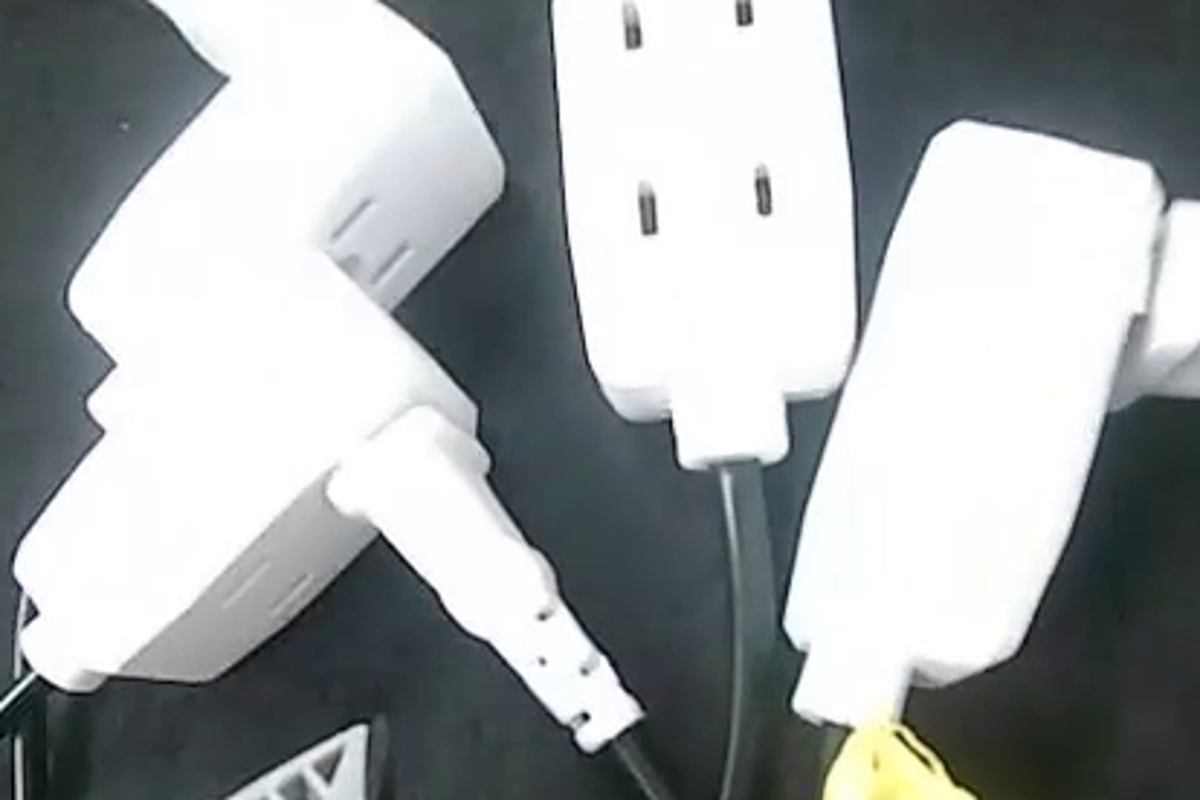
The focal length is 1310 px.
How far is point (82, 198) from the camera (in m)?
0.185
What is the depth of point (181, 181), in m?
0.146
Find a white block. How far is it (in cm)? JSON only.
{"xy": [984, 433], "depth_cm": 11.7}
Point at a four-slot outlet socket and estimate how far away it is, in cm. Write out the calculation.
Position in the image: (705, 155)
Edge pixels: (565, 214), (851, 183)
Size in pixels = √((851 - 565)² + (214 - 183)²) = 288 px
True size ≈ 3.0 cm
Distance from the camera = focal length · true size / size in pixels = 1310 · 3.0 / 288 = 13.6 cm
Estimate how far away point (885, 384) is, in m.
0.125
